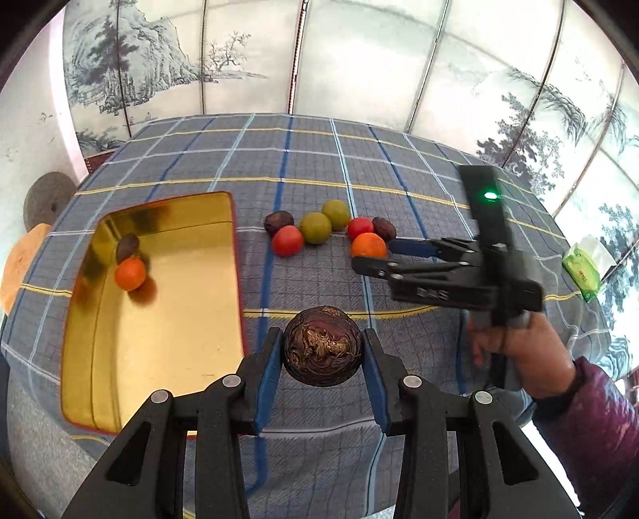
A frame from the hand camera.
Query: What's the depth of the spot at (123, 342) in this frame? [inches] Just the number.
Result: 6.9
Query: The spot at (354, 351) nearer to the lens than the spot at (185, 203)? Reply YES or NO.
Result: YES
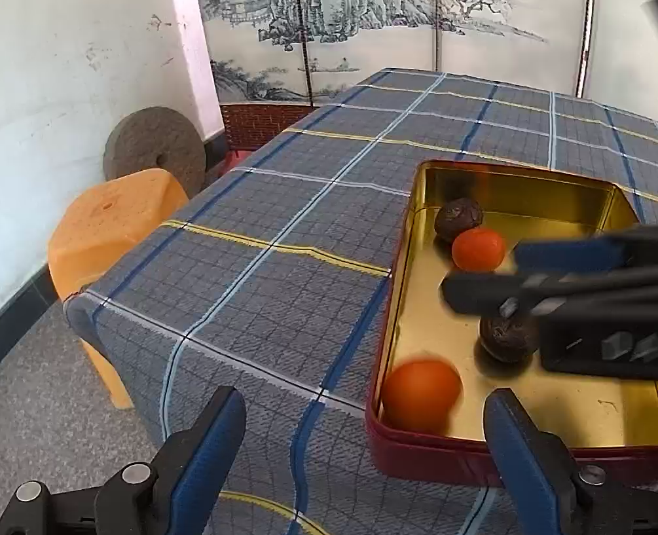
Query: What's the depth of the spot at (47, 272) in this frame? [inches] Just the number.
Result: 49.1
Query: The spot at (492, 487) nearer to the lens than the spot at (183, 501)? Reply YES or NO.
Result: NO
